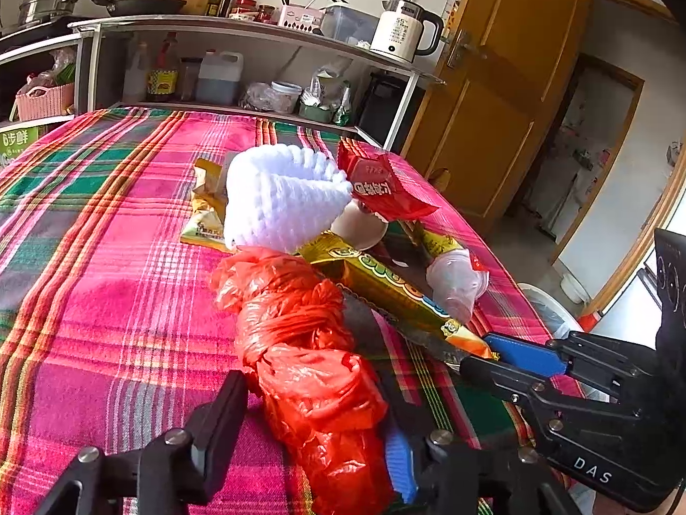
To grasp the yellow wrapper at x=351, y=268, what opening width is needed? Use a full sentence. The yellow wrapper at x=351, y=268 has a width of 0.020 meters.
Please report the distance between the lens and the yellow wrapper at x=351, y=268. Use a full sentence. The distance from the camera to the yellow wrapper at x=351, y=268 comes out to 0.153 meters.
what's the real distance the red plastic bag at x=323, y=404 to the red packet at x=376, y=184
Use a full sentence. The distance from the red plastic bag at x=323, y=404 to the red packet at x=376, y=184 is 0.188 meters.
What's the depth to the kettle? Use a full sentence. Along the camera's viewing axis, the kettle is 0.678 meters out.
